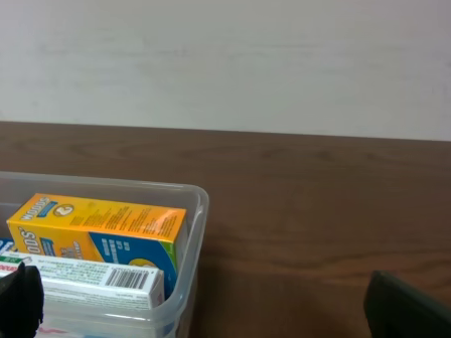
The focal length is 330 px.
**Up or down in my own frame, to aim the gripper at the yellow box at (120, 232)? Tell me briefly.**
You'd move down.

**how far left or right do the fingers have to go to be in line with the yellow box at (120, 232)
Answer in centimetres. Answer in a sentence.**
Compared with the fingertips, the yellow box at (120, 232) sits off to the side by 6.1 centimetres left.

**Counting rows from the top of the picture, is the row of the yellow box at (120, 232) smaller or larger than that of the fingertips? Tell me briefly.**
The row number is smaller for the yellow box at (120, 232).

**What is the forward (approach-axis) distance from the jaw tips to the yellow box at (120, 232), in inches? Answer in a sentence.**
The remaining forward travel before the fingers are even with the yellow box at (120, 232) is 5.0 inches.

